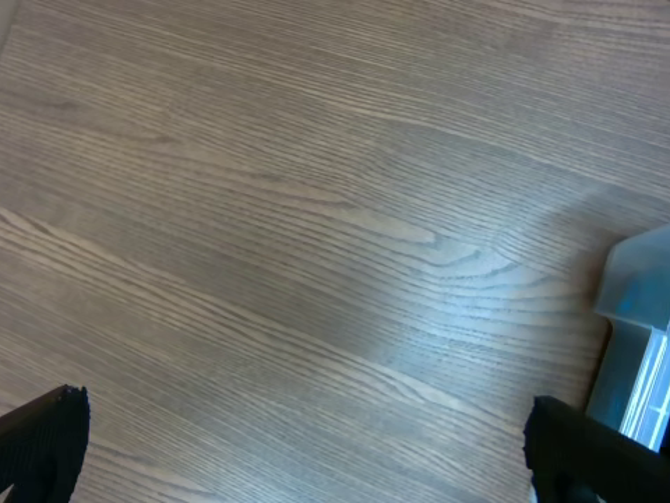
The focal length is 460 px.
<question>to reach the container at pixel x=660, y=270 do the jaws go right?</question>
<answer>Yes</answer>
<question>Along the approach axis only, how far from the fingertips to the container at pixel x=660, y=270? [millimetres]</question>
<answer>182</answer>
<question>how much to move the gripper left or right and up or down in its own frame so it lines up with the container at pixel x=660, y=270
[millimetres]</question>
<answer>right: 227; down: 64</answer>
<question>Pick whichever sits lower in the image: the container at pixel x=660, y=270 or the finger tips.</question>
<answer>The finger tips</answer>
